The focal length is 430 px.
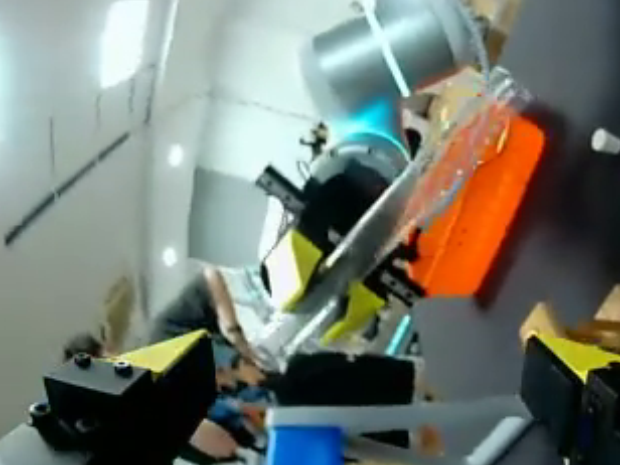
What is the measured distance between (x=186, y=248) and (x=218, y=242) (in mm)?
517

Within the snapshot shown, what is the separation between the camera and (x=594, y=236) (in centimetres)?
35.3

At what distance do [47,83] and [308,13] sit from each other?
3560 millimetres

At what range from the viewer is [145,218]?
4394mm

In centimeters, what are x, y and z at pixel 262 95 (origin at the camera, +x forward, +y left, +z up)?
(527.8, 63.3, 173.5)

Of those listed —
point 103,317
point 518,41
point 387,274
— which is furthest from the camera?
point 103,317

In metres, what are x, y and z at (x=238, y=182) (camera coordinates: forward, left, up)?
(5.942, 1.009, 0.689)

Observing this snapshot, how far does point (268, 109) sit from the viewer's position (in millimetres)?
5384

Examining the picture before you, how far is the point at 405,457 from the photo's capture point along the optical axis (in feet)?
1.447

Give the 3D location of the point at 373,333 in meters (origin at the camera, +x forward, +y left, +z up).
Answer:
(2.896, -0.426, -0.705)

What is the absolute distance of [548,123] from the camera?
473 millimetres

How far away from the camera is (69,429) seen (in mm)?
64

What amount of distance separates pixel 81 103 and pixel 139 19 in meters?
0.878

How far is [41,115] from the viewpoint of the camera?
2.135 meters

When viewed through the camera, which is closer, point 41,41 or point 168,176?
point 41,41

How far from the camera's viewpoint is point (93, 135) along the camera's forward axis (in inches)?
113.70

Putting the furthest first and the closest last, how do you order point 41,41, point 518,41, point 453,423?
point 41,41 > point 518,41 > point 453,423

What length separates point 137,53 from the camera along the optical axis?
3093mm

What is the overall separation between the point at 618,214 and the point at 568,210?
3.33 inches

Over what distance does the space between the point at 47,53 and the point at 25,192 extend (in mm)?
823

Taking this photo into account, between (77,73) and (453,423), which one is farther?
(77,73)

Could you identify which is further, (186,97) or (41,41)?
(186,97)

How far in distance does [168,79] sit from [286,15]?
6.071 ft
